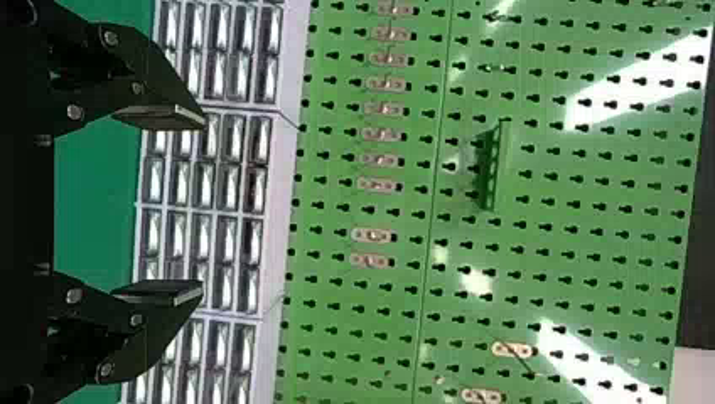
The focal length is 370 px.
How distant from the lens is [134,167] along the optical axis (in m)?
0.579

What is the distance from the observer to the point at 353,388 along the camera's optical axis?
0.737 metres

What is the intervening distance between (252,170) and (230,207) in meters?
0.068

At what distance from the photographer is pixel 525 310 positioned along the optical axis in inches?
28.26

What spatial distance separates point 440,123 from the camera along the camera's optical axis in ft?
2.353

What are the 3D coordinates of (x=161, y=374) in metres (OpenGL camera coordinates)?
(-0.325, -0.278, -0.591)

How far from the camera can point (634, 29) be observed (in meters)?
0.696

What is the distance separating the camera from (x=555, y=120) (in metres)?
0.707

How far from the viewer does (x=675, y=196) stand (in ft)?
2.291

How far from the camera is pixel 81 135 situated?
0.473 meters

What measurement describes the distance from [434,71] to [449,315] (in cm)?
48.6

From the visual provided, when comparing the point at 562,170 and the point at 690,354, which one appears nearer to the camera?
the point at 562,170

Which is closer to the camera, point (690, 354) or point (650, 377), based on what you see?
point (650, 377)

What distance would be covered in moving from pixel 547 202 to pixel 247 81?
60.5cm

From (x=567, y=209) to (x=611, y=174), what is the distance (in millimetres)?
109

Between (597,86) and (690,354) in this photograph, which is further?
(690,354)

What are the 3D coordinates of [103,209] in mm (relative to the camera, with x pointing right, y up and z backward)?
(-370, -6, -523)

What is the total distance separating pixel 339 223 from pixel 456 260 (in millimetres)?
242

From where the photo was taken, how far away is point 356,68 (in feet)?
2.371

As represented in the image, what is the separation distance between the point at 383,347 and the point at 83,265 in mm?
530

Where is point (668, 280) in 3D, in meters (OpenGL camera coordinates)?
(0.605, -0.147, -0.704)
